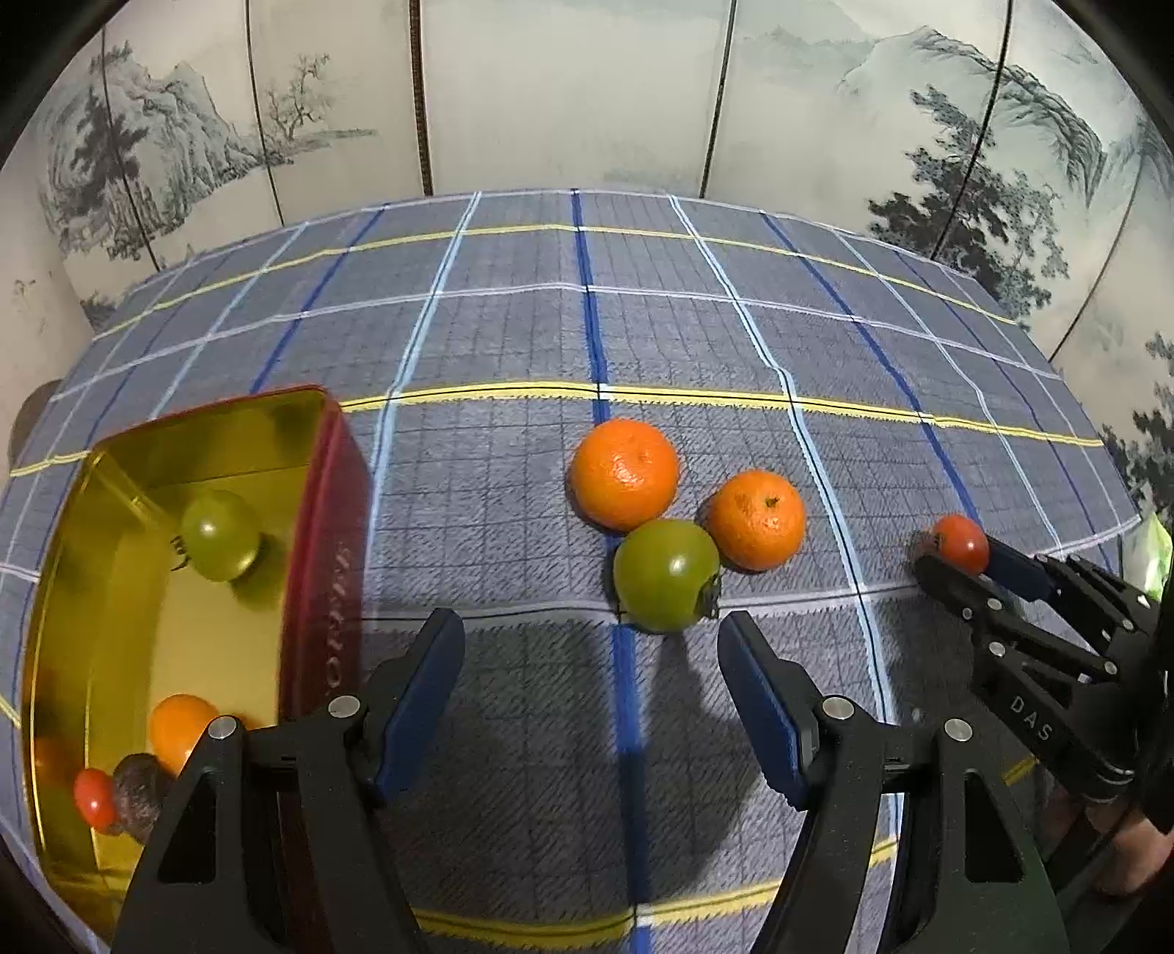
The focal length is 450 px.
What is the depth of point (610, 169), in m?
0.64
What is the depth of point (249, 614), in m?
0.14
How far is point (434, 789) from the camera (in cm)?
11.6
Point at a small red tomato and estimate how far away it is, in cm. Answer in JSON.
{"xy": [960, 538], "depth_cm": 14.8}
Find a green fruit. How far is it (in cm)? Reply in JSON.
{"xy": [666, 568], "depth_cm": 13.2}
